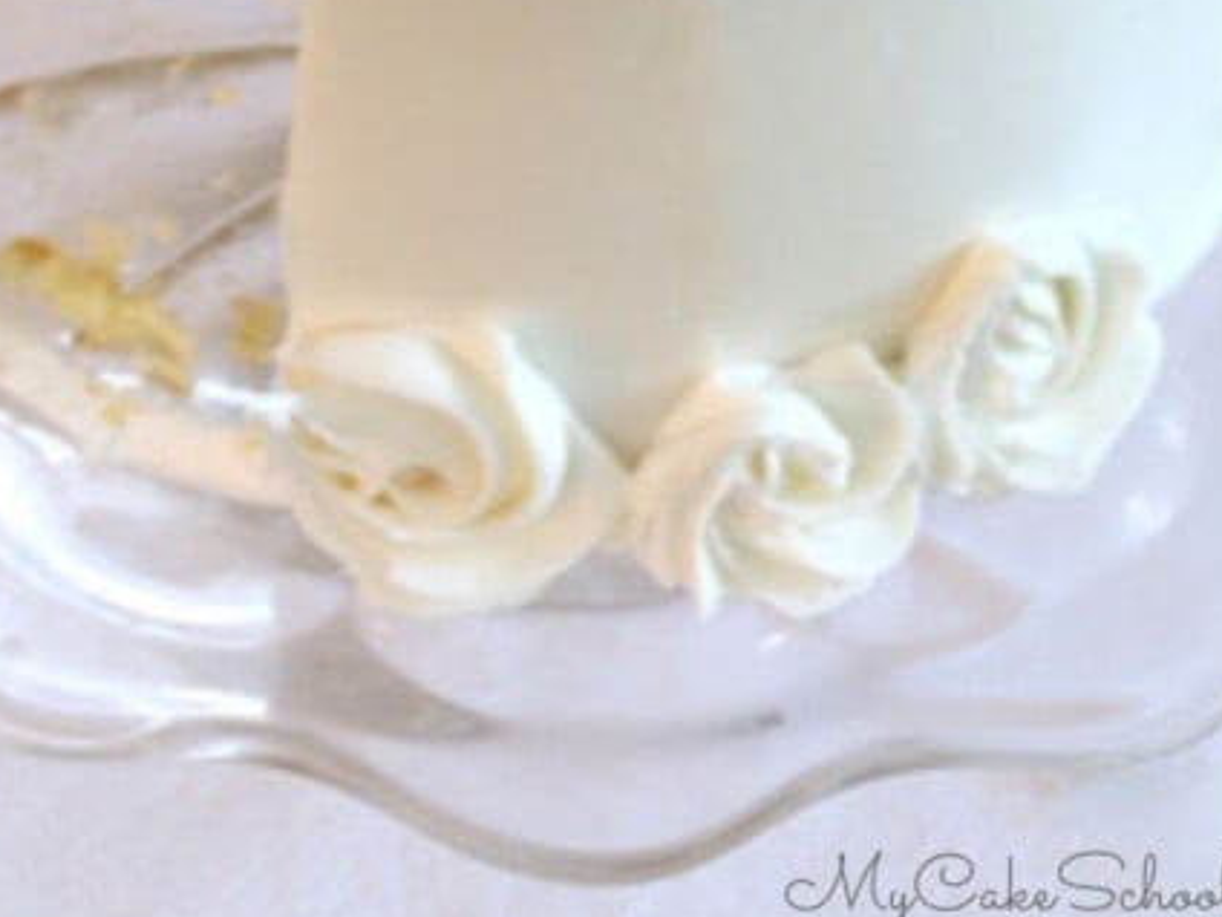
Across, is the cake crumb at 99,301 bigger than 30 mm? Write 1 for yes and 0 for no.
0
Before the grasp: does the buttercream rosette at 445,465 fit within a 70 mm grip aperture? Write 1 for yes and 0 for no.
1
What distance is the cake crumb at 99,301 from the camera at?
About 566 mm
